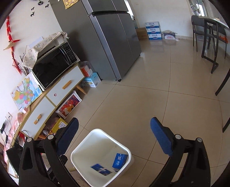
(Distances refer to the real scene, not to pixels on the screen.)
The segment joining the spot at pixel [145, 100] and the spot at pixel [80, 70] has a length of 0.759 metres.
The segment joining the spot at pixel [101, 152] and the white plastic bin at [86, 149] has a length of 0.125 metres.
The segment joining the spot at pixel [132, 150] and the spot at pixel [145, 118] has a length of 0.245 metres.
